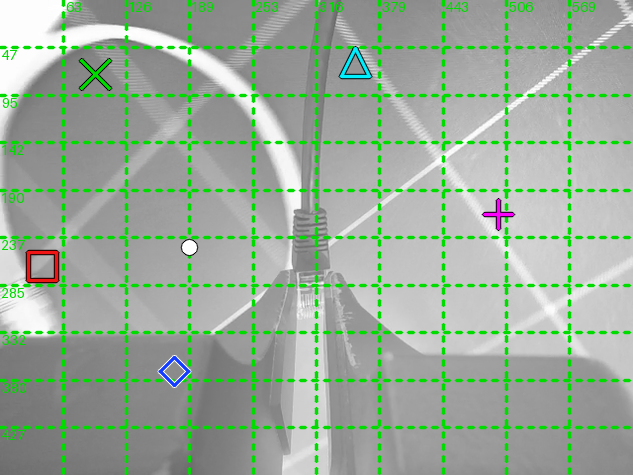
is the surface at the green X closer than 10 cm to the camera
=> No
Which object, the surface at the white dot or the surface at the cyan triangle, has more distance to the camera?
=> The surface at the white dot is more distant.
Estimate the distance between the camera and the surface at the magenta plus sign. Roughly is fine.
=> Approximately 21 cm.
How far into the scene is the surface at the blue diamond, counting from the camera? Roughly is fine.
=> Looks like 3 cm.
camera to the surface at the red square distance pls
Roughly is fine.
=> 25 cm from the camera.
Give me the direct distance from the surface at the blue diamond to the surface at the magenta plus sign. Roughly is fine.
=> 21 cm or so.
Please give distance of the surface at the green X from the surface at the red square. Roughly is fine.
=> That's roughly 13 cm.
